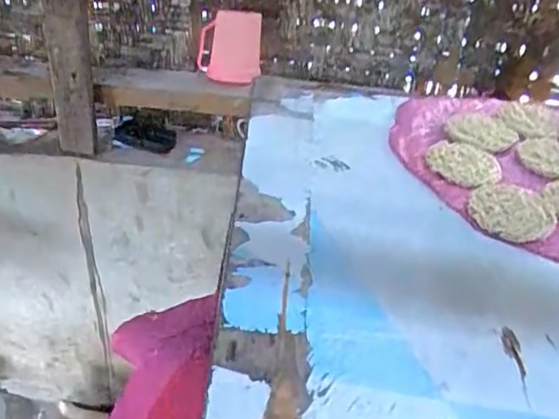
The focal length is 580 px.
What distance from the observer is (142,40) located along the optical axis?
97.1 cm

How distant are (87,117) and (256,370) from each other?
69.0 centimetres

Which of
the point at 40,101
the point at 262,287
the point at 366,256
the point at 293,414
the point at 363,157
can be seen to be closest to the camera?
the point at 293,414

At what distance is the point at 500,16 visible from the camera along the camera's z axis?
37.81 inches

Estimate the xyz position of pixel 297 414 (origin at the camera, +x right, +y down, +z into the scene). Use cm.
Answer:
(1.2, 14.0, 40.3)

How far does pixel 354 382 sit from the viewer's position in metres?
0.43

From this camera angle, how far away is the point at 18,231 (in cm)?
108.1

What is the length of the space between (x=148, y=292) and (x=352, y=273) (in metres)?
0.75

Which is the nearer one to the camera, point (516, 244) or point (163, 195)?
point (516, 244)

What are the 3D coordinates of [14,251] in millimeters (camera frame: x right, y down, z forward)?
(-530, 85, 1111)

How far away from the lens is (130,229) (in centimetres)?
107.1

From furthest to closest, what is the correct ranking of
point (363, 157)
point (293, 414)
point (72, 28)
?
point (72, 28), point (363, 157), point (293, 414)

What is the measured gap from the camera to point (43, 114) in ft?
3.30

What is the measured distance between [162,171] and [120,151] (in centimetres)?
8.8

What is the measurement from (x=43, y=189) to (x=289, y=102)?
1.751 feet

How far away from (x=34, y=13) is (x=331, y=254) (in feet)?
2.21

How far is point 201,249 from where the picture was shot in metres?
1.10

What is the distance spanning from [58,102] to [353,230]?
62.9cm

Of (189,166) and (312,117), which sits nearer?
(312,117)

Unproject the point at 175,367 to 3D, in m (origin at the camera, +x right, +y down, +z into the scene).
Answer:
(-0.123, 0.188, 0.683)

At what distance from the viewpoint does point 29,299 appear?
120.1 cm

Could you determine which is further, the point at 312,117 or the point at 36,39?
the point at 36,39

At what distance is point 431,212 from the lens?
0.61m
